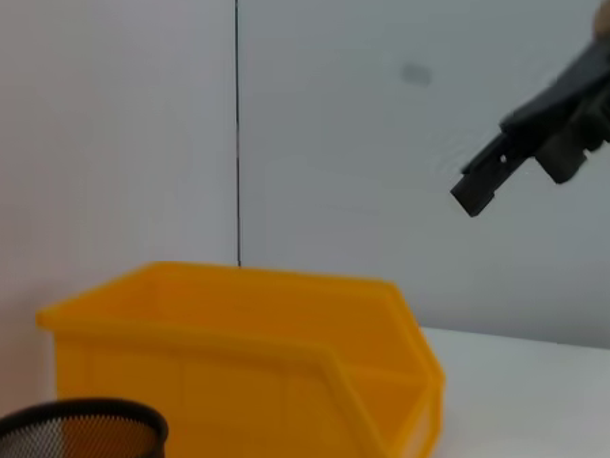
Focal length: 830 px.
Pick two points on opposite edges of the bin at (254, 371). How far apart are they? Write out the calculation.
True span ≈ 23.9 cm
Opposite edges: (56, 370), (442, 370)
Span in pixels = 442 - 56 = 386 px
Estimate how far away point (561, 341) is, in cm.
82.8
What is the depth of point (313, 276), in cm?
56.5
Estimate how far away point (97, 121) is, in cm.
66.8
